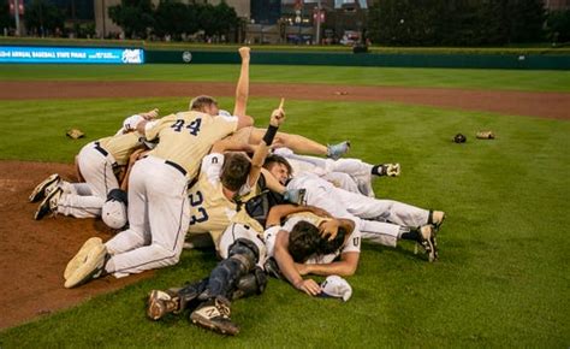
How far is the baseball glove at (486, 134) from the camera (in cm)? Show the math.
Edge pixels: (475, 135), (494, 135)
Actual size ~ 41.5 cm
Apparent size = 494 - 475 = 19 px
Focal length ~ 580 px
Depth = focal length * actual size / apparent size = 580 * 41.5 / 19 = 1266.8 cm
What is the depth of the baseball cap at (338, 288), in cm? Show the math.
Edge pixels: (321, 283), (352, 292)
Actual size ~ 26.3 cm
Apparent size = sqrt((352 - 321)**2 + (292 - 283)**2) = 32 px
Depth = focal length * actual size / apparent size = 580 * 26.3 / 32 = 476.7 cm
